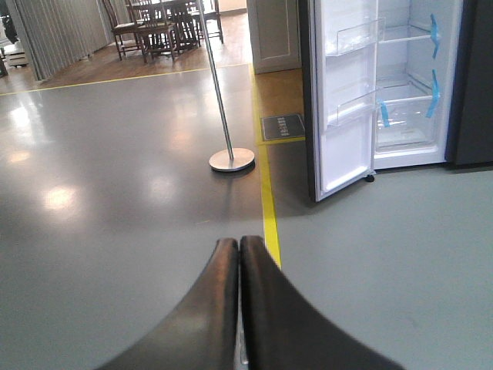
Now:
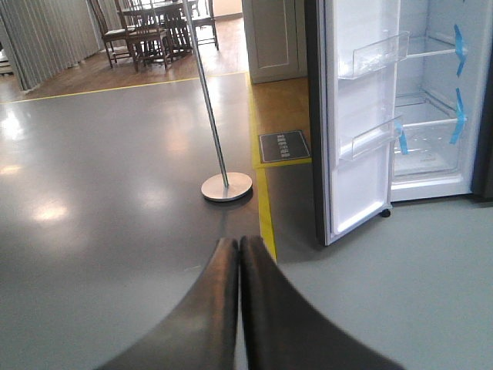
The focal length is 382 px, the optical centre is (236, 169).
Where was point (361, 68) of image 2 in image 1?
[344, 46]
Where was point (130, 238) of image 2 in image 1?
[147, 201]
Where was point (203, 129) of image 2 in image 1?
[209, 114]
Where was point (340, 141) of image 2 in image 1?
[327, 110]
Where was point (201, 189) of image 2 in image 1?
[209, 161]
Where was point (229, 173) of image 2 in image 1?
[234, 148]
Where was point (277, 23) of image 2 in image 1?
[279, 16]
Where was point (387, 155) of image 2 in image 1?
[370, 124]
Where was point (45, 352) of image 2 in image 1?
[81, 284]
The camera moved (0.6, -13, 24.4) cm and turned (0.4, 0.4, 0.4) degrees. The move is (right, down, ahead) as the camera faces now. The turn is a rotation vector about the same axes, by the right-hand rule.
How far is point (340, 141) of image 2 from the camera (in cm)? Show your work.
In image 1: (327, 110)
Lens distortion: small
With the camera's turn undone = (327, 110) rotated by (-0.4, -0.4, -0.4) degrees = (324, 112)
Parallax in y = 112 − 141 = -29 px
Pixels from centre = 112 − 169 = -57 px
Depth = (focal length × move down − pixels from centre × move ahead) ÷ parallax = (382 × (-13) − (-57) × 24.4) ÷ (-29) = (-4966 − (-1390.8)) ÷ (-29) = -3575.2 ÷ (-29) = 123.3 cm
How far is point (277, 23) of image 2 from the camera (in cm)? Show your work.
In image 1: (279, 16)
Lens distortion: small
With the camera's turn undone = (279, 16) rotated by (-0.4, -0.4, -0.4) degrees = (275, 19)
Parallax in y = 19 − 23 = -4 px, too small to triangulate
Estimated depth ≈ 368.5 cm
